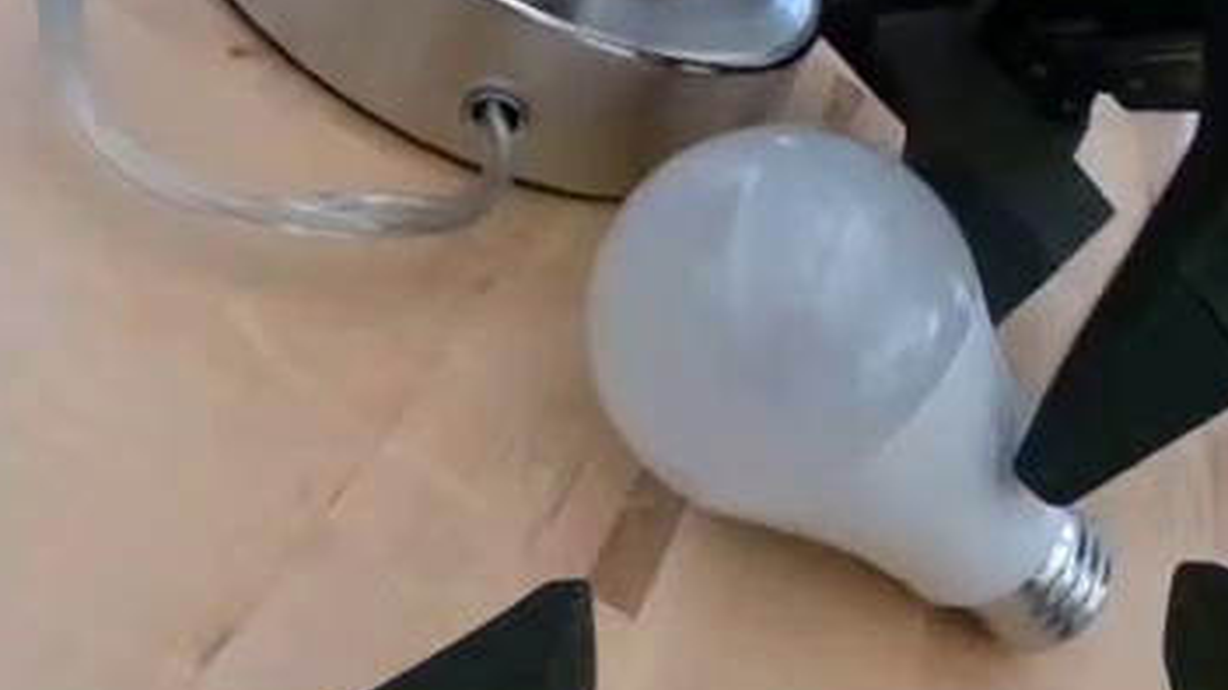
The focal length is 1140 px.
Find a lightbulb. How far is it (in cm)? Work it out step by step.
Position in the image: (792, 345)
Edges: (701, 144), (901, 580)
Span in pixels = √((901 - 701)² + (580 - 144)²) = 480 px
True span ≈ 7.0 cm
Distance = focal length · true span / span in pixels = 1140 · 7.0 / 480 = 16.6 cm
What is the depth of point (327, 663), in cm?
13.0
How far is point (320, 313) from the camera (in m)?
0.160
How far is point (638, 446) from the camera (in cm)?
16.0
